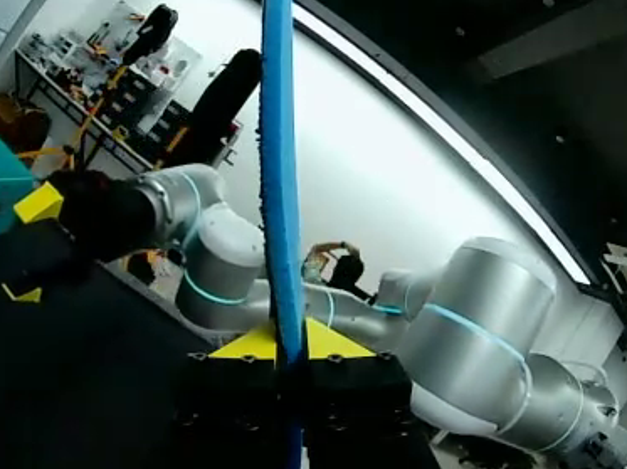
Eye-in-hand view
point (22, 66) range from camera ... 7 feet.
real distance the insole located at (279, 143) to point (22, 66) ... 13 feet.
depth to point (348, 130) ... 11 feet.
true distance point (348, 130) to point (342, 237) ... 3 feet.
